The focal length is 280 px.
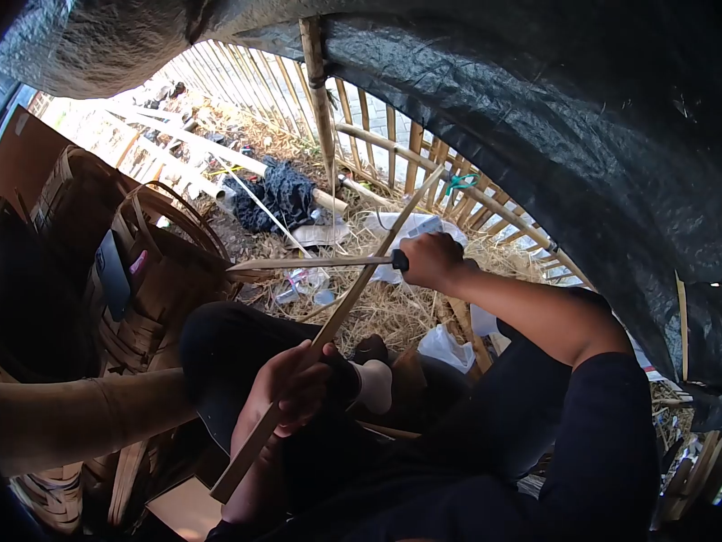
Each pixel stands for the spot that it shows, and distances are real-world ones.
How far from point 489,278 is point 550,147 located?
27.6 centimetres

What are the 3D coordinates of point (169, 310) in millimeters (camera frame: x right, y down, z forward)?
(-321, 68, 381)

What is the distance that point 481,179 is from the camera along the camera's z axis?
31.46 inches

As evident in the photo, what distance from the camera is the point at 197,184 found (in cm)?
134.7

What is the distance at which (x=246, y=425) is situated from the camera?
257 mm

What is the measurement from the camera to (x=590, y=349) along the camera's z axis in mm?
234

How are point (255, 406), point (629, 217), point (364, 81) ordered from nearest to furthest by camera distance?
point (255, 406) < point (629, 217) < point (364, 81)

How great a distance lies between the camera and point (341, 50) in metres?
0.545

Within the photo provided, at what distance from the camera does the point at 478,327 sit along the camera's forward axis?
31.46 inches

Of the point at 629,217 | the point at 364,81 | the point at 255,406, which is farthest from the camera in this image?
the point at 364,81

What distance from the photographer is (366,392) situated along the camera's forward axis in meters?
0.564

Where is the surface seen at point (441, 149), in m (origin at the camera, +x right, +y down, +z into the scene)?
(0.254, -0.383, 0.791)

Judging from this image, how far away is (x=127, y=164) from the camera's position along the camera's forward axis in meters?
1.524

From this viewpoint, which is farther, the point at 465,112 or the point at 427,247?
the point at 465,112

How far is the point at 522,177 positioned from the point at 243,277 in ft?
2.362

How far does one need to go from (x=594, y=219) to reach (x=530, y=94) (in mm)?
336

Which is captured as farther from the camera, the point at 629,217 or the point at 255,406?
the point at 629,217

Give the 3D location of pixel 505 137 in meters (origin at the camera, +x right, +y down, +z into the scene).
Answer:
(0.285, -0.263, 0.449)

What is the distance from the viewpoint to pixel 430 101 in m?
0.507

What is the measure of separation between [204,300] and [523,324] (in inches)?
20.13

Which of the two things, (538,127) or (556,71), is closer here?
(556,71)

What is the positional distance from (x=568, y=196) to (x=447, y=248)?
38.5cm

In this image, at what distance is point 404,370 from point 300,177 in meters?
0.968
